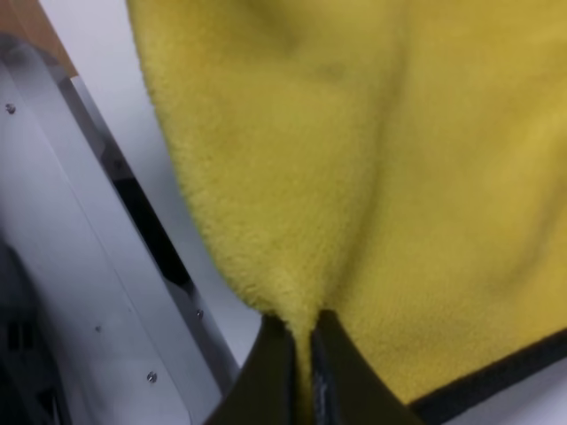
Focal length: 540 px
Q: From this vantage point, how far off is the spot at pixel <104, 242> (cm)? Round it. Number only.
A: 32
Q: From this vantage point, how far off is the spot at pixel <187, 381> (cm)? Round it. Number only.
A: 31
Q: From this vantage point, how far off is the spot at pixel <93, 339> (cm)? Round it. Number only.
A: 32
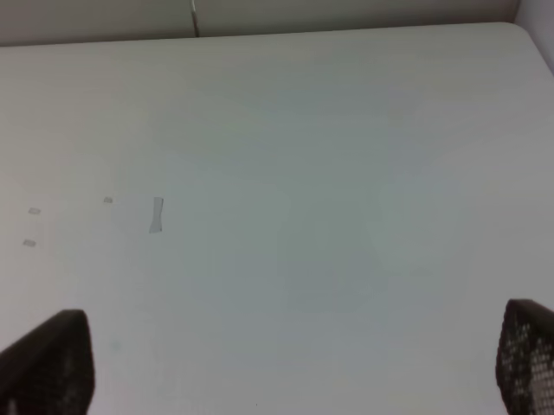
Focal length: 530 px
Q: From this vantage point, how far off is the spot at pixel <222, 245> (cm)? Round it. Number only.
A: 46
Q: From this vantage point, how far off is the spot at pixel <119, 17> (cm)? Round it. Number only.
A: 68
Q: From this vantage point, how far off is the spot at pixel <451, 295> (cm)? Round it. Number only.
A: 42
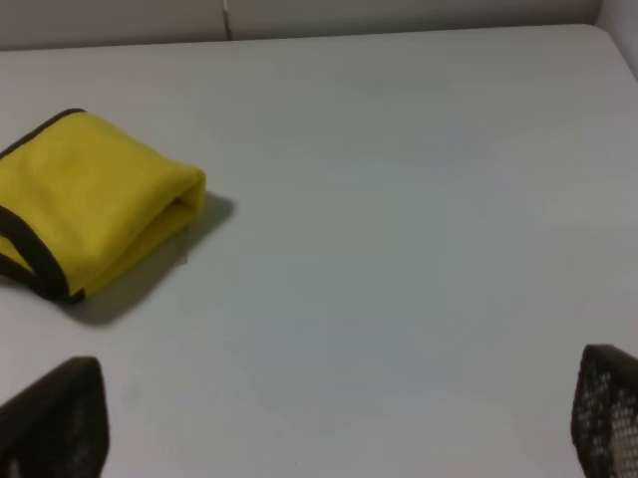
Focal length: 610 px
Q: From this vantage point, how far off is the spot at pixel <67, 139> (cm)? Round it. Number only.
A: 50
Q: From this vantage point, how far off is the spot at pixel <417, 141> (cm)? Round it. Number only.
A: 55
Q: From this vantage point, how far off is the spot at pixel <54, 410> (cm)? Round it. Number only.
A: 9
